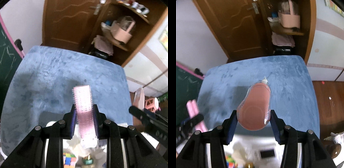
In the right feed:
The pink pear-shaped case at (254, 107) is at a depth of 3.9 in.
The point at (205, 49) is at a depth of 34.9 in.
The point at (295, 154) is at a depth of 1.5 in.
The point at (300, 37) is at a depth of 24.8 in.
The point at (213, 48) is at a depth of 41.1 in.
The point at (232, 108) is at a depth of 12.8 in.
